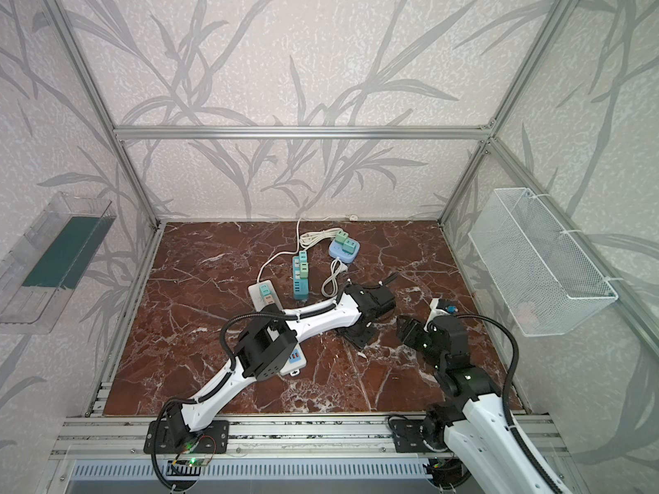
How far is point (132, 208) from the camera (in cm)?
114.0
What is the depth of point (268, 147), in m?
1.04
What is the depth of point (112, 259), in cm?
100.6
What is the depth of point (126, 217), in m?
1.10
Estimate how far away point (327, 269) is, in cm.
108.9
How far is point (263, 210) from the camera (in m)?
1.26
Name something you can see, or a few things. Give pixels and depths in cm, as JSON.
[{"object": "teal green usb adapter", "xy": [349, 245], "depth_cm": 107.5}, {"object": "white bundled strip cable", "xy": [307, 238], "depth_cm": 115.4}]
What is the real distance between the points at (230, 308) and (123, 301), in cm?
39.9
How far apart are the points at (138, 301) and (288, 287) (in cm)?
51.1
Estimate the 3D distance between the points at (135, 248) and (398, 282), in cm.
98.4
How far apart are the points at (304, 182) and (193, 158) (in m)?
0.41
